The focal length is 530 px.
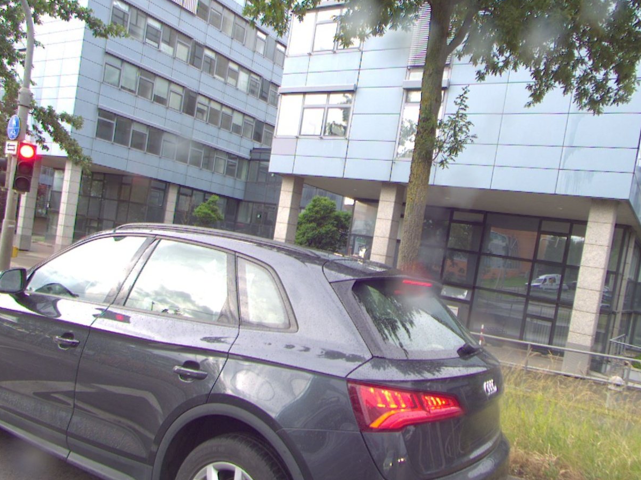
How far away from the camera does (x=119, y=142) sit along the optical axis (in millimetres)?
41643

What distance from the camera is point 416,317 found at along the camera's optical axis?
327 cm

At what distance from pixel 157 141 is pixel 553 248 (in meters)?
29.2

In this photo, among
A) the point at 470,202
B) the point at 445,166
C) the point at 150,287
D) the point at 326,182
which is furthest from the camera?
the point at 326,182

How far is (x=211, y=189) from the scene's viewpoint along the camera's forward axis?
138 ft

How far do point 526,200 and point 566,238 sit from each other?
826 centimetres

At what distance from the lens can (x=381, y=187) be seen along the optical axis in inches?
862

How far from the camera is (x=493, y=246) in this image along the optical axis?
2365 centimetres

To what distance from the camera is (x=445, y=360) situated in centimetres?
315

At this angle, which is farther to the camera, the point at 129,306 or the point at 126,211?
the point at 126,211

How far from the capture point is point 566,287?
21.7 m

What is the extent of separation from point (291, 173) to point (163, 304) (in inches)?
765

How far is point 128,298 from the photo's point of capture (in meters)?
2.94

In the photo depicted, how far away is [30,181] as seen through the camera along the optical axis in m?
9.40

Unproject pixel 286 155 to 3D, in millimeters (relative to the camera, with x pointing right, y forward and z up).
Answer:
(-1429, 22772, 3409)

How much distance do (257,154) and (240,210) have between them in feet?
15.6

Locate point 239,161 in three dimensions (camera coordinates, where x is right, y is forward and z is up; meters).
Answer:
(-6.64, 44.42, 6.21)

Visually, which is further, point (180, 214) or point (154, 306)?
point (180, 214)

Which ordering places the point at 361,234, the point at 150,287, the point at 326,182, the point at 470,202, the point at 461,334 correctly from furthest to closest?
the point at 361,234, the point at 326,182, the point at 470,202, the point at 150,287, the point at 461,334

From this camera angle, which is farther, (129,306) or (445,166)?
(445,166)

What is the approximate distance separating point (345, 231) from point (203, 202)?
50.0 ft

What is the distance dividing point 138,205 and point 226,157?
814cm

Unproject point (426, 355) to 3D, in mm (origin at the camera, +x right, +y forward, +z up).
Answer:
(635, 3101, -665)
